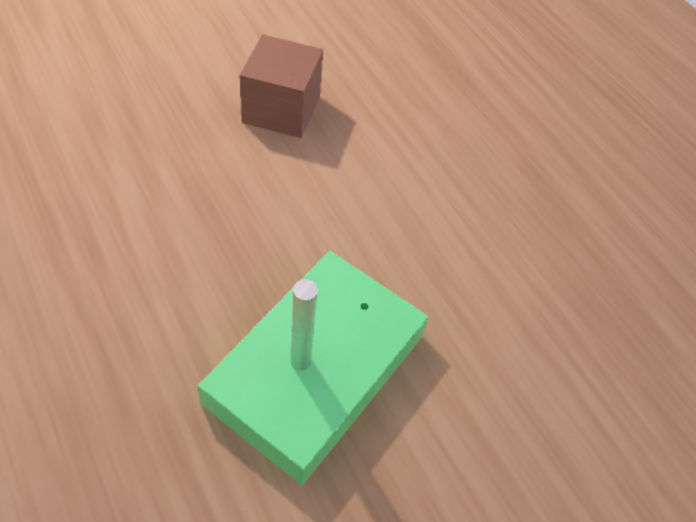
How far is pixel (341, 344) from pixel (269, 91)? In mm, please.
About 167 millimetres.
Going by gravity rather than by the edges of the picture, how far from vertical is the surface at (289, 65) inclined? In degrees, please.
About 90°.
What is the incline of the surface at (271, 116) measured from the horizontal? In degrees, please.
About 90°.
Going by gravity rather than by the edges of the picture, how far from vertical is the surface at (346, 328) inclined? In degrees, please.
About 90°.
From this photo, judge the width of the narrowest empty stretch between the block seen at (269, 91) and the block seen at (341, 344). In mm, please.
About 100 millimetres.
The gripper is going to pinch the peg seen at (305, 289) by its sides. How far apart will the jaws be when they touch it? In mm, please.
About 10 millimetres.
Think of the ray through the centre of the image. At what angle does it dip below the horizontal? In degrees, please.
About 55°.
